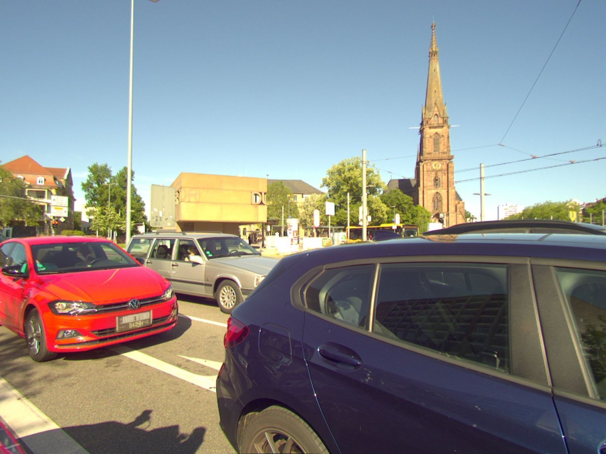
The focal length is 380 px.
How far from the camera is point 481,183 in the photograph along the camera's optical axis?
30902 millimetres

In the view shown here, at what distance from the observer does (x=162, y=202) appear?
576 inches

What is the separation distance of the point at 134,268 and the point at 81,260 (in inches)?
51.4

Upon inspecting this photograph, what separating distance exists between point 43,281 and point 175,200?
11.4 m

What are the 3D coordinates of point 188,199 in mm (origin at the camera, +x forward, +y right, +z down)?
(37147, -11449, -2667)

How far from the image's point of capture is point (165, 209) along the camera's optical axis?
14740 millimetres

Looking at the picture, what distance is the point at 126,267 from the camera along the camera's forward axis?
17.2 feet

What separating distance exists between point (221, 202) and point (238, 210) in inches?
75.2

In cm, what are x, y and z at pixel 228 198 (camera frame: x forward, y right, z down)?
(3897, -772, -287)

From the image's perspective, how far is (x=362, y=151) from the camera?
85.3 feet

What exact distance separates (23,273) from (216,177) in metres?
34.8

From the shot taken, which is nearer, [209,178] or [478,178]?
[478,178]

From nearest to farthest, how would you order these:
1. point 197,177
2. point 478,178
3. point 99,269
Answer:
point 99,269 → point 478,178 → point 197,177

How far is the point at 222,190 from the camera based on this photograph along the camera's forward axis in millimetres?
38625

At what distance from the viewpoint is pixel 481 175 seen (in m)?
30.9

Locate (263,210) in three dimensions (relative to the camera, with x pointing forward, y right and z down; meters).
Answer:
(40.58, -4.27, -1.71)

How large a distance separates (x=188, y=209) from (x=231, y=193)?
4716 mm

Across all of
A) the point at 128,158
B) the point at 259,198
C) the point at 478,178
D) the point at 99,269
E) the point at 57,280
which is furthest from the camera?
the point at 259,198

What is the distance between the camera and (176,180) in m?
40.1

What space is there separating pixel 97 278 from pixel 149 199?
1021 centimetres

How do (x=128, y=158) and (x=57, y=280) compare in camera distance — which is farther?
(x=128, y=158)

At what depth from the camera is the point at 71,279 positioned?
4.42 m

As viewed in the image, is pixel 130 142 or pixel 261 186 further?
pixel 261 186
